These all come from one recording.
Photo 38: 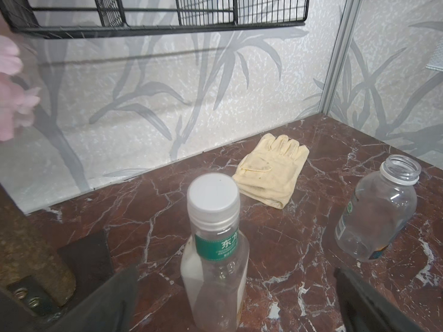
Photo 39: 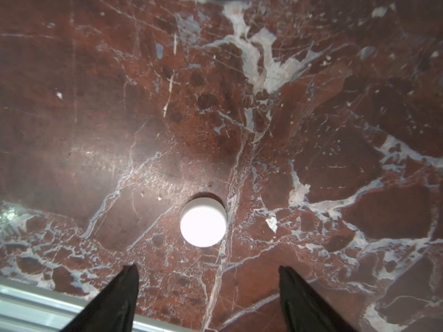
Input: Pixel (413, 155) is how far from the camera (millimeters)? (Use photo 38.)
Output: 580
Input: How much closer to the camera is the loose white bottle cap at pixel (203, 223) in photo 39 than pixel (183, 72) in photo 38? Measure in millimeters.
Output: 314
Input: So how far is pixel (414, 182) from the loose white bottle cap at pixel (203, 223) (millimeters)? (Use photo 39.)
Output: 185
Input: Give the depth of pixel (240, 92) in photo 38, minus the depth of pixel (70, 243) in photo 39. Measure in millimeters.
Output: 406
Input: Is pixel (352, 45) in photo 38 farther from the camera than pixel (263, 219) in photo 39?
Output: Yes
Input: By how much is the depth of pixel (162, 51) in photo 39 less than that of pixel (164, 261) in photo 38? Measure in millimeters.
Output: 205
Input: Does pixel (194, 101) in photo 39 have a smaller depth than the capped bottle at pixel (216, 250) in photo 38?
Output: Yes
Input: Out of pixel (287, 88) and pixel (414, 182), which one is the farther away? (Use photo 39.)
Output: pixel (414, 182)
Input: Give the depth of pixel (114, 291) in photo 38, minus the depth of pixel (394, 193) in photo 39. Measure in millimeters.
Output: -94
